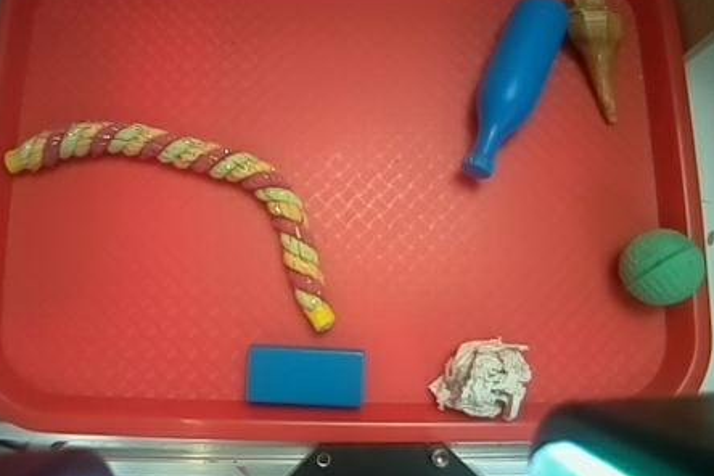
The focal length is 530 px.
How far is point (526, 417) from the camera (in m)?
0.277
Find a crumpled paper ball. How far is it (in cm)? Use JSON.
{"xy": [484, 378], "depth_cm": 26.4}
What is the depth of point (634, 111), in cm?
31.3
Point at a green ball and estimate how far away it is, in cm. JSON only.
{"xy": [661, 266], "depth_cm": 26.7}
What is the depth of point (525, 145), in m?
0.308
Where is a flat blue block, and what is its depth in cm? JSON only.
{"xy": [307, 375], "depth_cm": 27.9}
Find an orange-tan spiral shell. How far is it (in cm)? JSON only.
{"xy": [597, 41], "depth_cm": 29.6}
